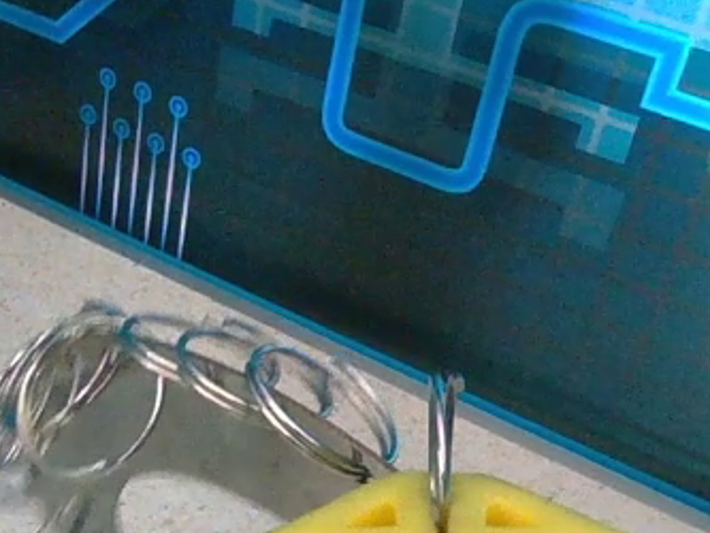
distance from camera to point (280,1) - 0.60 metres
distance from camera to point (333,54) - 0.59 metres
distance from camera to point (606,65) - 0.51 metres
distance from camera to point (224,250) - 0.71 metres
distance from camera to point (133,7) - 0.66 metres
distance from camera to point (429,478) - 0.09 metres
